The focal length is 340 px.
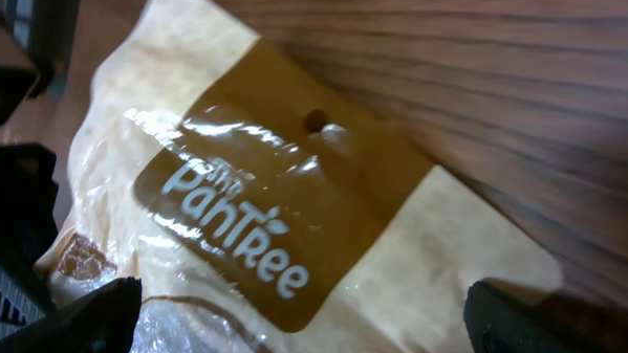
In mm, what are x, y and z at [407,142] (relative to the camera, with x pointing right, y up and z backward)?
(32, 12, -119)

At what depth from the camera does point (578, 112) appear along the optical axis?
8.9 cm

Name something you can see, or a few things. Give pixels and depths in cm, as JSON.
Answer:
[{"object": "label", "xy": [271, 221], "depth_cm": 12.6}]

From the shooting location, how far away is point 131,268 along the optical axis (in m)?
0.149

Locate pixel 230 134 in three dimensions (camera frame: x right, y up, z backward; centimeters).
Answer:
(-3.5, 1.7, -14.1)

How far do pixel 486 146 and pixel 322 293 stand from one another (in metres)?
0.072

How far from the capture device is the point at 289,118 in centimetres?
13.6

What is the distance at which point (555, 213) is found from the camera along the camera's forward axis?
91 millimetres

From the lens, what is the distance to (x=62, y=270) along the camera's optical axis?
144mm

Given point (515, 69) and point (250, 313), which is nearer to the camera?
point (515, 69)

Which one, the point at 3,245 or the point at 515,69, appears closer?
the point at 515,69

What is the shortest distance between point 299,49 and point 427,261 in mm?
107

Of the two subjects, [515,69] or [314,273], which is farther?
[314,273]

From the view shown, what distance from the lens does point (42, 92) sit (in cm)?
53.1

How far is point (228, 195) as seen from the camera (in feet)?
0.434

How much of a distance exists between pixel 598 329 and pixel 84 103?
46.3cm

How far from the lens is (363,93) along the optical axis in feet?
0.433

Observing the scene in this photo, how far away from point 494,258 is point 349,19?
10.3 centimetres
